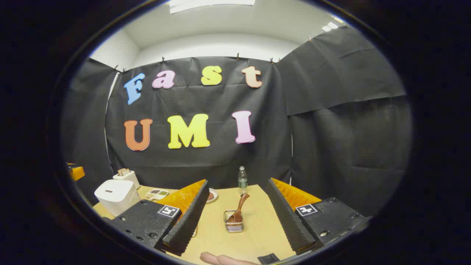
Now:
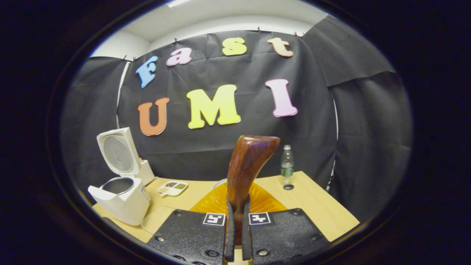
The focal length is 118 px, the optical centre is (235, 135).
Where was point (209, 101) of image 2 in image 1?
[185, 127]
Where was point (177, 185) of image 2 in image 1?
[160, 192]
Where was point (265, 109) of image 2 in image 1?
[229, 137]
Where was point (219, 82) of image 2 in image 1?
[194, 110]
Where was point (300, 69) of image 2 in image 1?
[265, 100]
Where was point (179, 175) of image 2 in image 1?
[160, 185]
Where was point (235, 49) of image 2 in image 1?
[212, 79]
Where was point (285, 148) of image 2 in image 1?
[240, 168]
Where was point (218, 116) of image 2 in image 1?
[192, 140]
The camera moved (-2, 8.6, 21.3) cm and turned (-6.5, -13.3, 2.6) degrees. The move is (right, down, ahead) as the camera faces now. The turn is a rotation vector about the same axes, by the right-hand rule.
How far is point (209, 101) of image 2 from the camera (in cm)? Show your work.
Match in image 1: (185, 127)
Lens distortion: too large to triangulate
Depth by eye ≈ 73.2 cm
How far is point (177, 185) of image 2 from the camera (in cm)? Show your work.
Match in image 1: (160, 192)
Lens distortion: too large to triangulate
Depth by eye ≈ 56.3 cm
